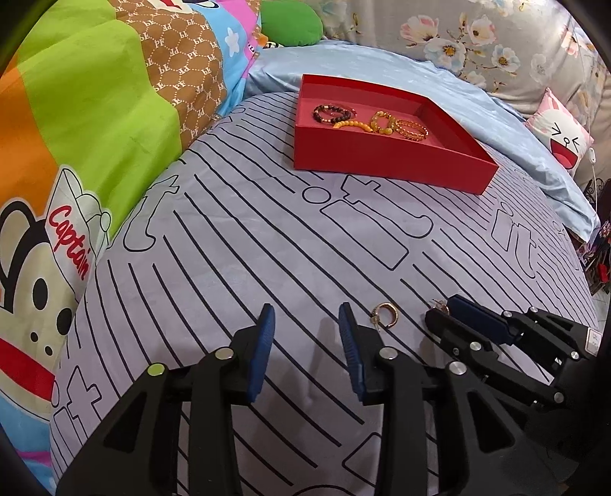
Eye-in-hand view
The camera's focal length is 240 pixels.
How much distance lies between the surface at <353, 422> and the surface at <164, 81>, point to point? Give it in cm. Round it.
38 cm.
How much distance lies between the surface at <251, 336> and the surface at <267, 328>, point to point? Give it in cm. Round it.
1 cm.
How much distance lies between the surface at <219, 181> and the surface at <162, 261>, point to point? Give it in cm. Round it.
10 cm.
